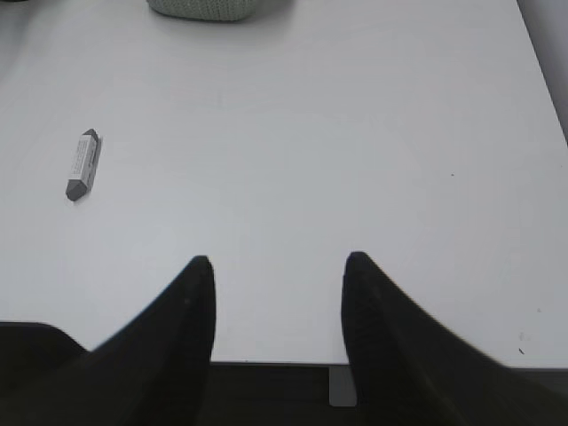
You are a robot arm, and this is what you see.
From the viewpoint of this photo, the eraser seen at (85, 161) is 36.3 cm away.
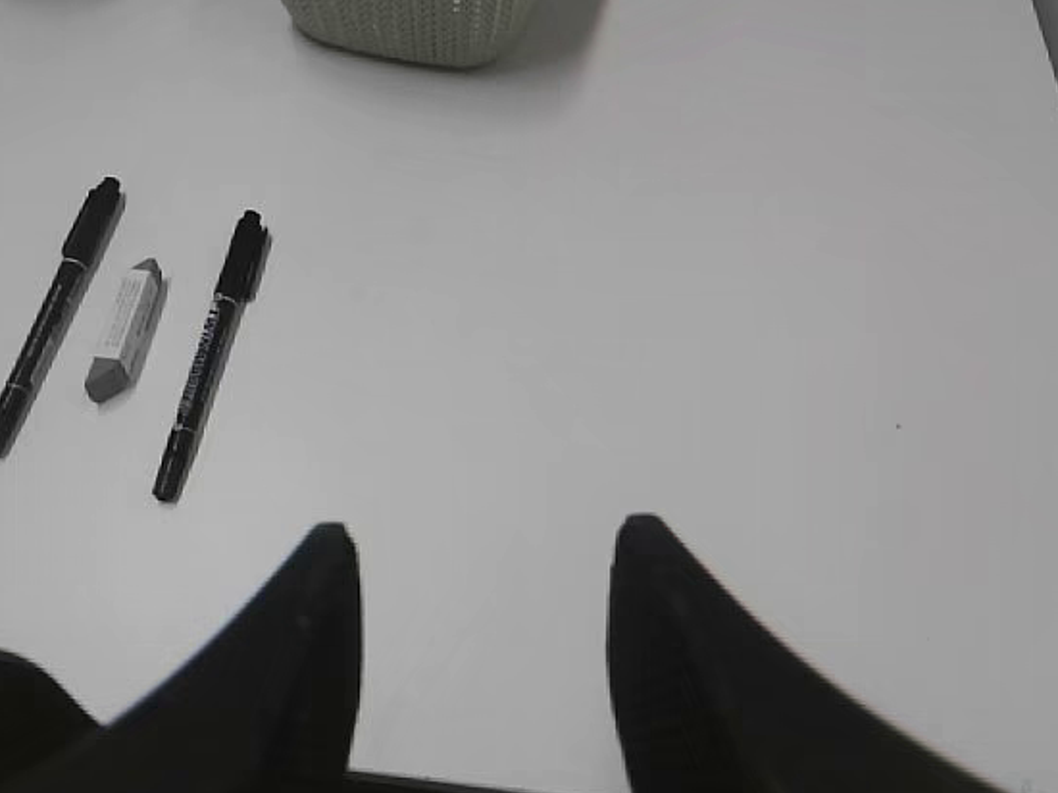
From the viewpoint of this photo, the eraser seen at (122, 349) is 36.9 cm away.
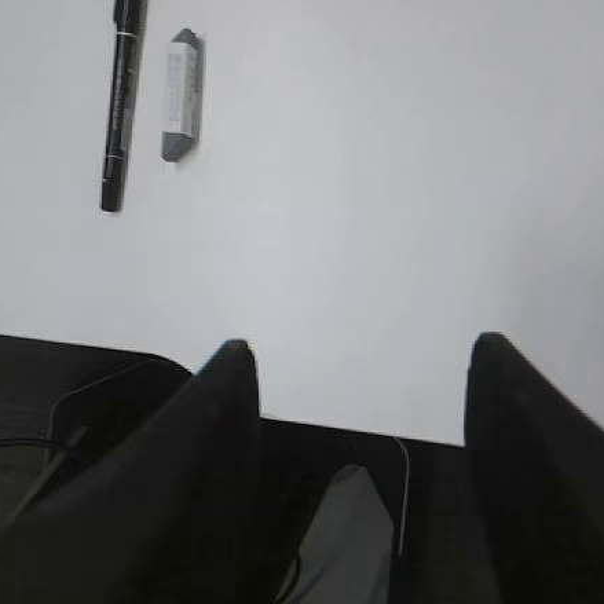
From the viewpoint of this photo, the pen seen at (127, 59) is 34.1 cm away.
